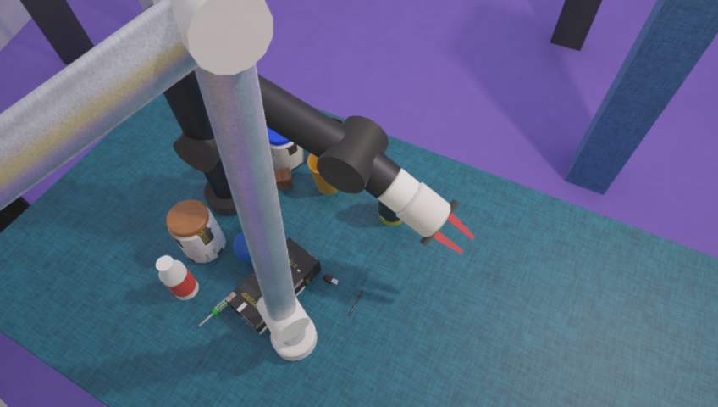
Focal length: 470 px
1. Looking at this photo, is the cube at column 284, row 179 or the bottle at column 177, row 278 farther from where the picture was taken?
cube
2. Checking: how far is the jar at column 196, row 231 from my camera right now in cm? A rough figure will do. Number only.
86
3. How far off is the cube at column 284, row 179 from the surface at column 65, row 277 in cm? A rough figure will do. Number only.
48
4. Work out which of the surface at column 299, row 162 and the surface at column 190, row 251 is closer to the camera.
surface at column 190, row 251
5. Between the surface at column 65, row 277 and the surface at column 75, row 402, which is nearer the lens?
surface at column 65, row 277
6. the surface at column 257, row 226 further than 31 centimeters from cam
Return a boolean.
True
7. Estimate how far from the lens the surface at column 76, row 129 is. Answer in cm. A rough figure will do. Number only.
30
